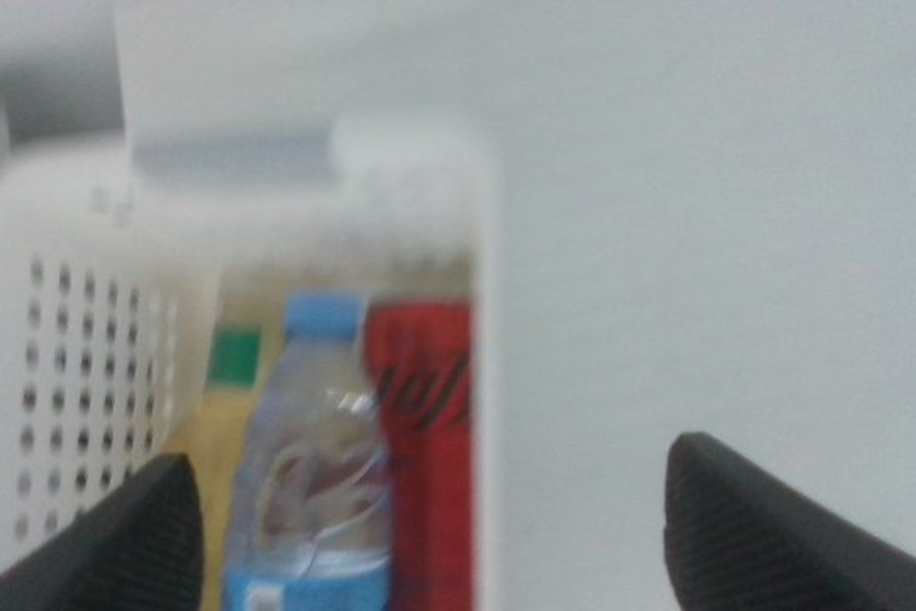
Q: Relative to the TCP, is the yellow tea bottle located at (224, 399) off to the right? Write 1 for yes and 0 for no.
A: 0
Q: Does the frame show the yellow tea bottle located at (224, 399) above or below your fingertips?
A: above
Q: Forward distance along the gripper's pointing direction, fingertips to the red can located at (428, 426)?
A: 16.4 centimeters
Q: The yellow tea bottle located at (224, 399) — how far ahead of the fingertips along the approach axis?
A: 20.8 centimeters
